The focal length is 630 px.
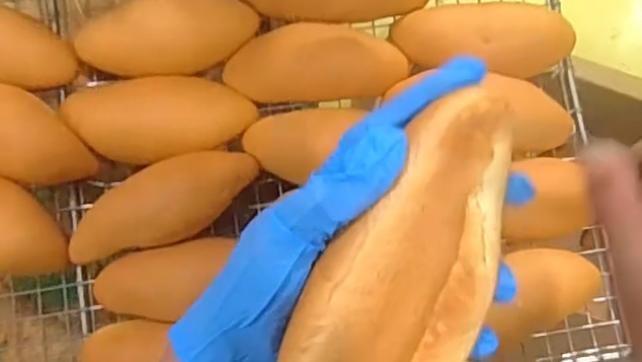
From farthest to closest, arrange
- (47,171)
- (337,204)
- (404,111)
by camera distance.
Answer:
(47,171) → (404,111) → (337,204)

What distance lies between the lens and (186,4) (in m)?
0.516

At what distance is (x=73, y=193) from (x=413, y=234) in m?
0.386

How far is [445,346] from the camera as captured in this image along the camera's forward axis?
0.779 feet

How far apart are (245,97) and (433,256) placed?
13.58 inches

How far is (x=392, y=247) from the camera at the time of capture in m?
0.224

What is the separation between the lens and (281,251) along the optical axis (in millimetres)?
234

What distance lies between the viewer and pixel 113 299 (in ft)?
1.664

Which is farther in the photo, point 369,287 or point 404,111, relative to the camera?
point 404,111

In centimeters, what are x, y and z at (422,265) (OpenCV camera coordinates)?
(3.8, 3.1, 23.0)

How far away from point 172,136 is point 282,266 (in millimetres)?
331

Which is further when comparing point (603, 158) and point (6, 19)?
point (6, 19)

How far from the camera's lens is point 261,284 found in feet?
0.785

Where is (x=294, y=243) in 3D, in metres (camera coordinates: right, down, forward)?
(-0.009, 0.023, 0.232)

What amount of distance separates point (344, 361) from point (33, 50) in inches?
16.58

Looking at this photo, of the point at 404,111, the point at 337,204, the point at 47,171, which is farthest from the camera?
the point at 47,171

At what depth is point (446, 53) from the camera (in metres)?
0.531

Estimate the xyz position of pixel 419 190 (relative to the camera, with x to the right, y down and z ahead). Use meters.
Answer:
(0.036, 0.004, 0.226)

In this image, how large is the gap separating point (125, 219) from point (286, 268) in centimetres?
30.4

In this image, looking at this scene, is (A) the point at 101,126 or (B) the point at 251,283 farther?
(A) the point at 101,126

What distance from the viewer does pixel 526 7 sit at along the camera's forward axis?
0.512m

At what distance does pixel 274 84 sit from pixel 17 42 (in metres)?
0.204

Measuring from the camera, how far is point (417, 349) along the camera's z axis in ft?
0.775
